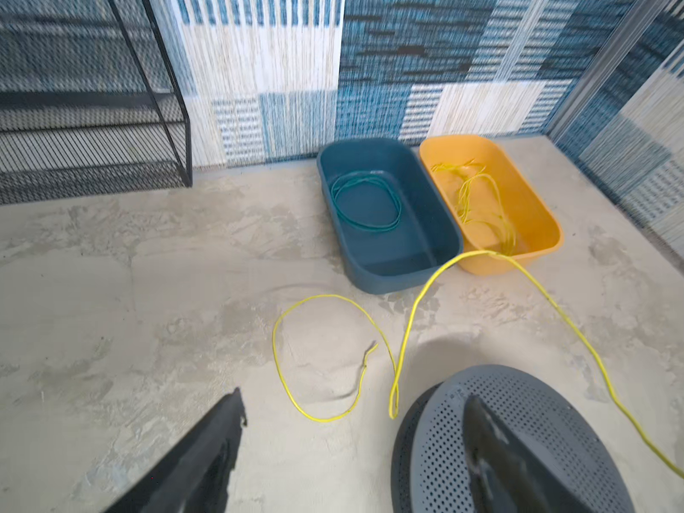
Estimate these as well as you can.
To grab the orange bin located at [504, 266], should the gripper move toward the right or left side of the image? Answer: right
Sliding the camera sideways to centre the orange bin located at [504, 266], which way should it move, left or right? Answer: right
